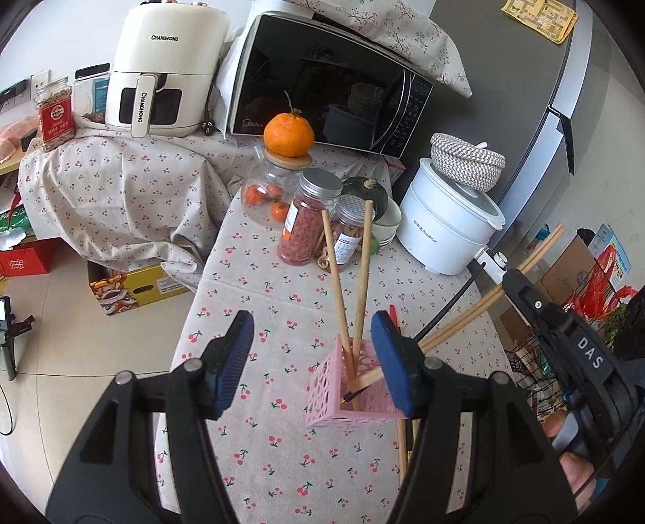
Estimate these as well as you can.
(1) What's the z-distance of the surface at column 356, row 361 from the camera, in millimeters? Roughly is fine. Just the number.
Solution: 210
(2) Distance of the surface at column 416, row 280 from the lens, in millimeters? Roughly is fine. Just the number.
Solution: 463
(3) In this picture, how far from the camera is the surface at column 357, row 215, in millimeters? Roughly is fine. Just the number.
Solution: 335
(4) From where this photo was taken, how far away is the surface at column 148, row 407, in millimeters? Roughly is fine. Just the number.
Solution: 60
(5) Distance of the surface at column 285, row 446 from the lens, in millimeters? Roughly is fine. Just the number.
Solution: 202
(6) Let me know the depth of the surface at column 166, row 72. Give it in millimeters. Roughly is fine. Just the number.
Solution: 299
